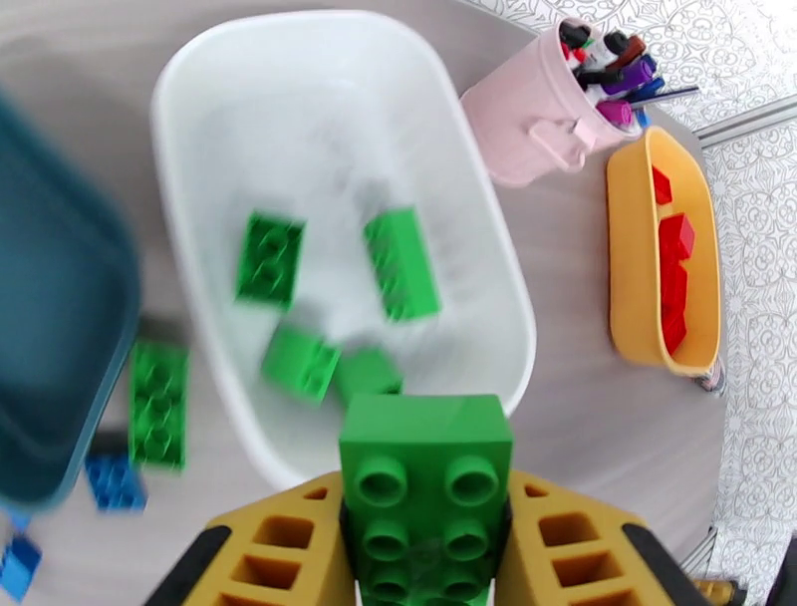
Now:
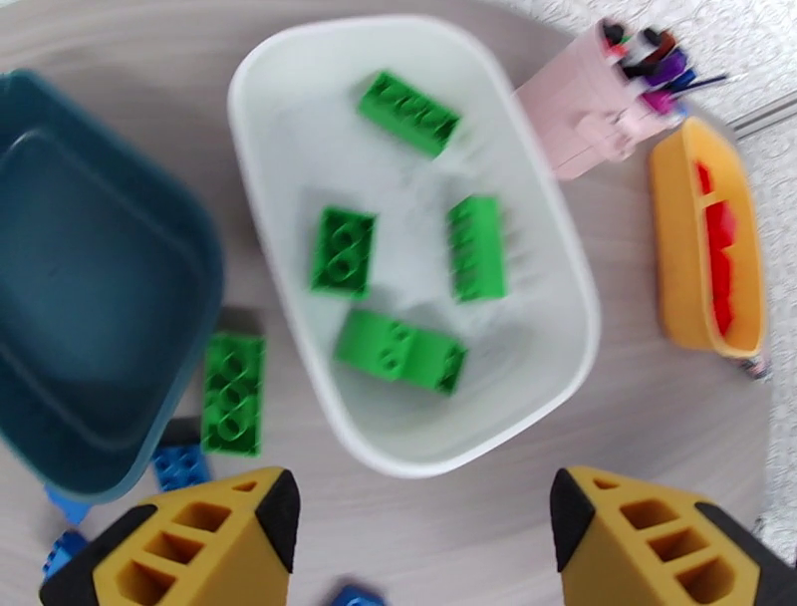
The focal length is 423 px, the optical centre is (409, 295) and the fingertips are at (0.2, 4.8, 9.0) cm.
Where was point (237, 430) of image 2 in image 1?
[162, 442]
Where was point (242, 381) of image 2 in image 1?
[166, 393]
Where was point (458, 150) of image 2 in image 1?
[398, 153]
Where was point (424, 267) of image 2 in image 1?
[355, 279]
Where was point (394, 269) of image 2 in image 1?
[322, 281]
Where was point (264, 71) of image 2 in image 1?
[196, 68]
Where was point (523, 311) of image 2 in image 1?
[459, 326]
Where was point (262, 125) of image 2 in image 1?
[189, 126]
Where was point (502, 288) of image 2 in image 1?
[435, 303]
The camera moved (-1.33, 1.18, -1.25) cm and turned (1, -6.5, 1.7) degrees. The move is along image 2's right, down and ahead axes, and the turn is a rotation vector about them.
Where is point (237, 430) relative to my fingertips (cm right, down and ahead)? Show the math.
Same point in image 1: (162, 442)
Lens distortion: too large to triangulate
Depth by eye ≈ 19.6 cm
Right of the camera ≈ -9.0 cm
Down from the camera ≈ 7.0 cm
From the fingertips = (right, down, depth) - fingertips = (-9.0, 7.0, 19.6) - (0.2, 4.8, 9.0) = (-9.2, 2.2, 10.6) cm
Is that point where the fingertips would close? no
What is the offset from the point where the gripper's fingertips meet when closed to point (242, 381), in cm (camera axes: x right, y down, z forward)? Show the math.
Same point in image 1: (166, 393)
Lens distortion: too large to triangulate
Depth by eye ≈ 20.0 cm
Right of the camera ≈ -8.6 cm
Down from the camera ≈ 4.4 cm
From the fingertips = (right, down, depth) - fingertips = (-8.6, 4.4, 20.0) - (0.2, 4.8, 9.0) = (-8.8, -0.4, 11.0) cm
Is that point where the fingertips would close? no
